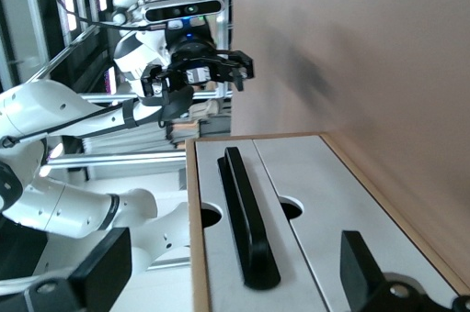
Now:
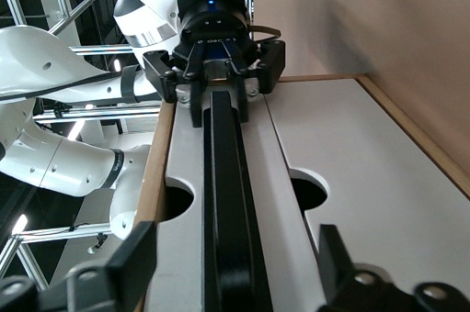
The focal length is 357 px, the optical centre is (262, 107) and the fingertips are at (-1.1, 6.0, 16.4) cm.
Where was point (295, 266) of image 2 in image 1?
[287, 248]
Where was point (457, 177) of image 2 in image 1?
[388, 208]
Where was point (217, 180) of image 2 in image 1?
[242, 195]
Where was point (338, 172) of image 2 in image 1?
[309, 197]
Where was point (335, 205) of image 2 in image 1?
[307, 217]
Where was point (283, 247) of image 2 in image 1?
[279, 239]
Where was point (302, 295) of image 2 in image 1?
[292, 261]
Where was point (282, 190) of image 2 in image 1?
[275, 209]
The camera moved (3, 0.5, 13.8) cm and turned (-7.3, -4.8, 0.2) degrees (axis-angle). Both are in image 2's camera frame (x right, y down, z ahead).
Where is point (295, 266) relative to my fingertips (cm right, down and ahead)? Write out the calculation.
Same point in image 1: (287, 248)
Lens distortion: small
Without the rotation = (287, 248) rotated by (7.3, 4.8, -0.2) degrees = (316, 199)
Shift in y = 199 - 266 = -67 px
Pixels from centre = 199 - 107 = 92 px
Depth = (focal length · move down - pixels from centre · move ahead) / shift = (357 · 0.5 - 92 · 13.8) / (-67) = (178.5 - 1269.6) / (-67) = -1091.1 / (-67) = 16.3 cm
Right of the camera = (x - centre x) · depth / focal length = (295 - 262) · 16.3 / 357 = 1.5 cm
Down from the camera = (y - centre y) · depth / focal length = (266 - 107) · 16.3 / 357 = 7.3 cm
Offset = (right, down, depth) - fingertips = (1.5, 7.3, 16.3) - (-1.1, 6.0, 16.4) = (2.6, 1.3, -0.1) cm
Would closing now pinch that exact spot? maybe
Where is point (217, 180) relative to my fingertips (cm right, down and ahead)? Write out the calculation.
Same point in image 1: (242, 195)
Lens distortion: small
Without the rotation = (242, 195) rotated by (7.3, 4.8, -0.2) degrees = (272, 148)
Shift in x = 272 - 217 = 55 px
Pixels from centre = 272 - 262 = 10 px
Depth = (focal length · move right - pixels from centre · move ahead) / shift = (357 · 3 - 10 · 13.8) / 55 = (1071 - 138) / 55 = 933 / 55 = 17.0 cm
Right of the camera = (x - centre x) · depth / focal length = (217 - 262) · 17.0 / 357 = -2.1 cm
Down from the camera = (y - centre y) · depth / focal length = (180 - 107) · 17.0 / 357 = 3.5 cm
Offset = (right, down, depth) - fingertips = (-2.1, 3.5, 17.0) - (-1.1, 6.0, 16.4) = (-1.0, -2.5, 0.6) cm
Would closing now pinch that exact spot? no
